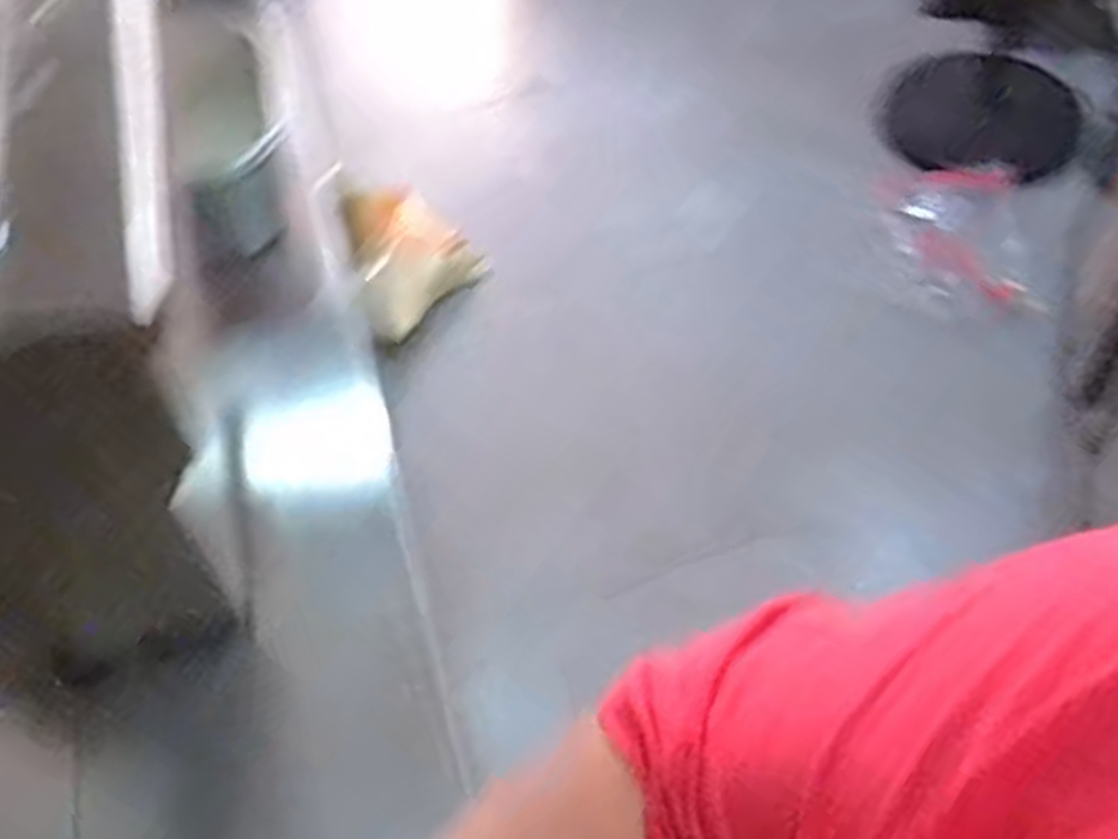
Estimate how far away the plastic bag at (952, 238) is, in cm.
183.3
